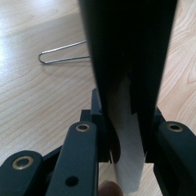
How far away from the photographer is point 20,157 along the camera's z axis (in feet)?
0.20

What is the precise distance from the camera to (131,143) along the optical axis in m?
0.07

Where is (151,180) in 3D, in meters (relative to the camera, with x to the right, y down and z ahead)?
(0.042, 0.065, 0.138)

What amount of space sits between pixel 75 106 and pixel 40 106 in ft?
0.10

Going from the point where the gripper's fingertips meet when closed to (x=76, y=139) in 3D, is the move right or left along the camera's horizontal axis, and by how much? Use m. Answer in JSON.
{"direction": "left", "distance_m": 0.020}

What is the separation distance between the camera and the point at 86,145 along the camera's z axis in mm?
65

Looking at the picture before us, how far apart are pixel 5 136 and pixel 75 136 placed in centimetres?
9.5

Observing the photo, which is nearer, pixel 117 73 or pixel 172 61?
pixel 117 73

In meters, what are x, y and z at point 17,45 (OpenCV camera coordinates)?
(-0.095, -0.062, 0.209)

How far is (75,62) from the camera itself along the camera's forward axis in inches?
8.24

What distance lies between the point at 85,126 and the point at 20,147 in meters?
0.08

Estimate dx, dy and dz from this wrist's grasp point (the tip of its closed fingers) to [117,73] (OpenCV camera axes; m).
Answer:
(-0.006, -0.009, -0.064)

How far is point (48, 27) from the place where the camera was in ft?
0.80

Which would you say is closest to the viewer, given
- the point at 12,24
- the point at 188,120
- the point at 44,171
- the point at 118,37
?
the point at 118,37

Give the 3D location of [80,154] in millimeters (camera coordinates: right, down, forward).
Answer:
(-6, 19, 60)

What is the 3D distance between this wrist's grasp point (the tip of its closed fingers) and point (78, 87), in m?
0.08

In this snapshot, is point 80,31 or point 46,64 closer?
point 46,64

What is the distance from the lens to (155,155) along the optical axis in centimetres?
8.0

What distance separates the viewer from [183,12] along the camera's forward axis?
374mm

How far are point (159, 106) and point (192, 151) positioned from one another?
134mm

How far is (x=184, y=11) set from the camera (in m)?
0.38

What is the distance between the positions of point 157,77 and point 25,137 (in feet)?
0.41

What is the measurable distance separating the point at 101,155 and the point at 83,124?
0.02m

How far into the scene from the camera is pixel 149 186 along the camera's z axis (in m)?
0.14

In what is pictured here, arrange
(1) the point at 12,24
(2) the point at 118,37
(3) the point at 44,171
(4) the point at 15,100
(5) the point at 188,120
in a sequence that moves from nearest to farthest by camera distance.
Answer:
(2) the point at 118,37 < (3) the point at 44,171 < (4) the point at 15,100 < (5) the point at 188,120 < (1) the point at 12,24

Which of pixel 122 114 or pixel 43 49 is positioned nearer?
pixel 122 114

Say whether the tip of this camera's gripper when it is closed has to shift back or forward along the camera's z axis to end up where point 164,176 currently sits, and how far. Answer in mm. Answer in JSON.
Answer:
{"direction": "back", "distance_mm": 42}
